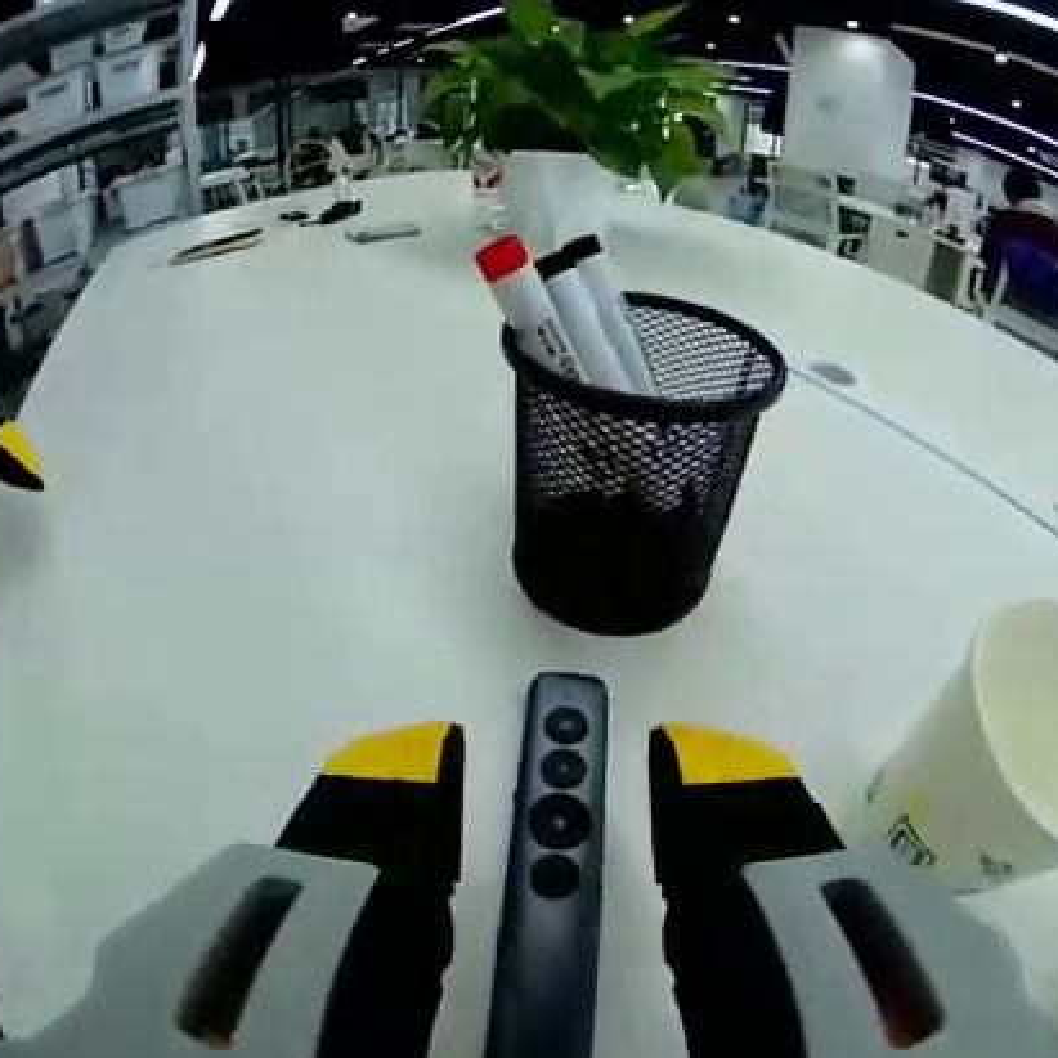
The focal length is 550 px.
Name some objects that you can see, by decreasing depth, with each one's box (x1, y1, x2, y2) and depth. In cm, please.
1. white storage bin: [111, 165, 183, 232]; 160.5 cm
2. whiteboard marker: [561, 234, 659, 396]; 17.7 cm
3. whiteboard marker: [535, 252, 631, 391]; 16.8 cm
4. black mesh pen holder: [502, 293, 788, 636]; 15.4 cm
5. whiteboard marker: [476, 234, 587, 381]; 13.9 cm

